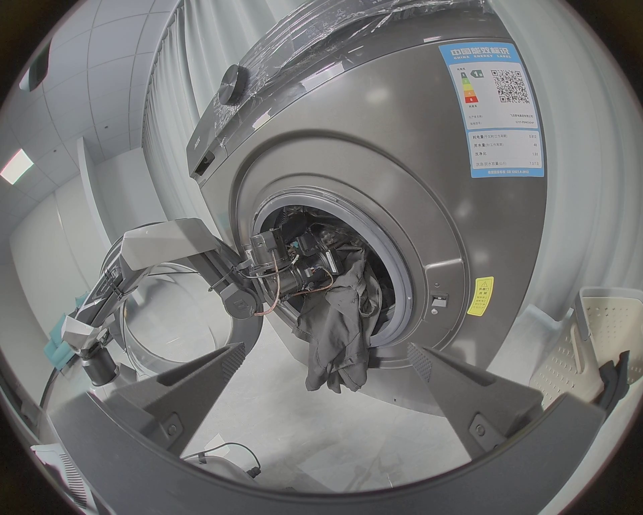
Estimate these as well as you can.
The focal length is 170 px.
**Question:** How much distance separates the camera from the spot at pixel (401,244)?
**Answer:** 18.0 centimeters.

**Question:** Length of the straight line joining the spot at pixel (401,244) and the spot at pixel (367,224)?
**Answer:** 4.3 centimeters.

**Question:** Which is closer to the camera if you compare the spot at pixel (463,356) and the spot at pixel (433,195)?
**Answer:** The spot at pixel (433,195).

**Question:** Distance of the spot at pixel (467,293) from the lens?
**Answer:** 15.2 centimeters.

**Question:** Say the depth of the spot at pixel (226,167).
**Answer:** 26.3 centimeters.

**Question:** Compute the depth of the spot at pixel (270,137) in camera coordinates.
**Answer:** 18.5 centimeters.

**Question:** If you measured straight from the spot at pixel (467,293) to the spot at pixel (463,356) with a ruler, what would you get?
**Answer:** 12.0 centimeters.

